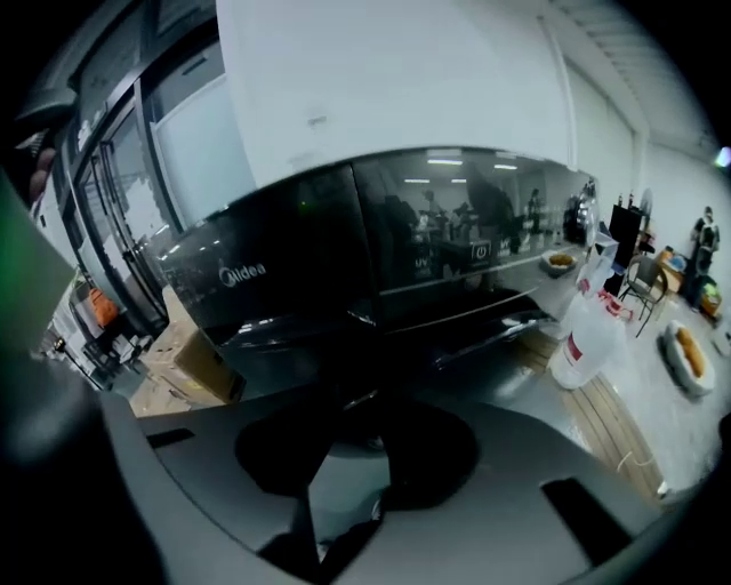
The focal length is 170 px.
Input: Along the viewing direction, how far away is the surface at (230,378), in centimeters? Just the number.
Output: 78.4
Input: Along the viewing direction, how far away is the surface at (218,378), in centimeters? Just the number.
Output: 70.4
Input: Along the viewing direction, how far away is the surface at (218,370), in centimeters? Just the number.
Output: 71.8
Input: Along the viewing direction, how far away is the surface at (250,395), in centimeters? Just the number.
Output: 82.0
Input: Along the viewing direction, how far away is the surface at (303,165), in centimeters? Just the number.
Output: 31.1
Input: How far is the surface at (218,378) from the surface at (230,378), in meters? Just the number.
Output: 0.087
